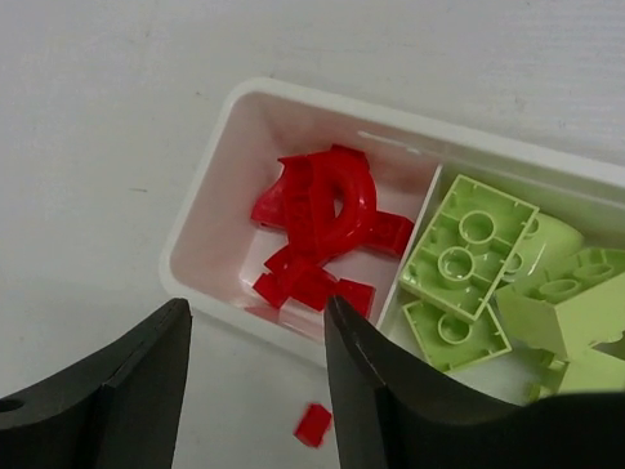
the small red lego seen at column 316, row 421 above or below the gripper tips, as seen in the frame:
below
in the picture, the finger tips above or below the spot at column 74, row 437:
above
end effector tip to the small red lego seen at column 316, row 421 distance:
11.3 cm
